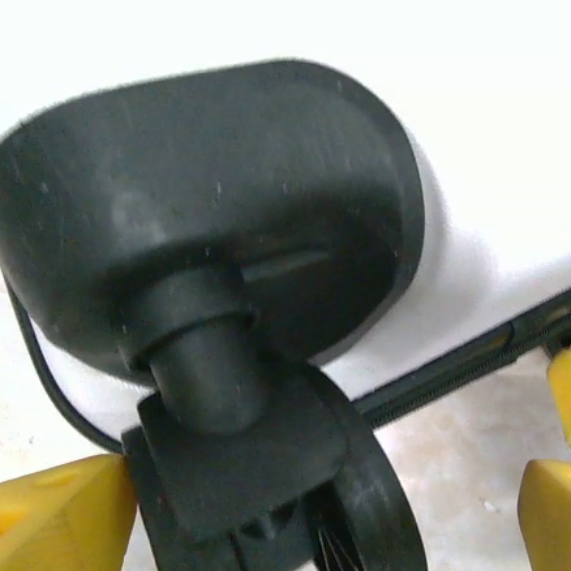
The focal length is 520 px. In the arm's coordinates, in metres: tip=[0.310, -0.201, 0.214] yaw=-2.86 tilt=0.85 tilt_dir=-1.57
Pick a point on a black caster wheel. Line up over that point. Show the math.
Black caster wheel: at (372, 562)
Where the gripper would land: (328, 483)
Error right in the image ≈ 0.005 m
Error up in the image ≈ -0.013 m
Image right, in the arm's axes = (cos(yaw), sin(yaw)) = (cos(-2.86), sin(-2.86)) = (-0.961, -0.278)
Image up, in the arm's axes = (-sin(yaw), cos(yaw)) = (0.278, -0.961)
Move = error right × image right + error up × image up = 0.005 × (-0.961, -0.278) + (-0.013) × (0.278, -0.961) = (-0.008, 0.011) m
Target = tip + move = (0.310, -0.201) + (-0.008, 0.011) = (0.302, -0.190) m
Distance to move = √((-0.008)² + 0.011²) = 0.014 m
Lined up before the move (within 0.02 m)? 0.014 < 0.02, so yes
